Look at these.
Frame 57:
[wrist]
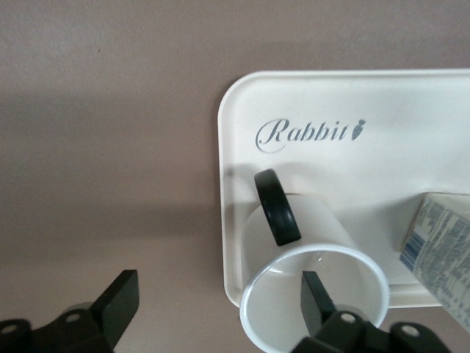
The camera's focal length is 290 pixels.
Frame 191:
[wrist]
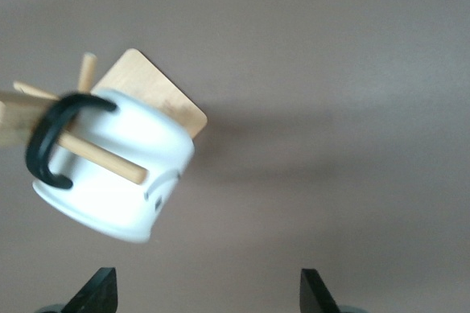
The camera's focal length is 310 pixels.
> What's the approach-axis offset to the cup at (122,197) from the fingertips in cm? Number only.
4.7
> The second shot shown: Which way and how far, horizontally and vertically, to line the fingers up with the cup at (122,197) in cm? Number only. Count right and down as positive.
[-6.1, -3.9]
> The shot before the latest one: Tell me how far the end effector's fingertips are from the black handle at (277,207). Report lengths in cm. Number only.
5.7
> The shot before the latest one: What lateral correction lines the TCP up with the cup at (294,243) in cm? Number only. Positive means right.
4.5
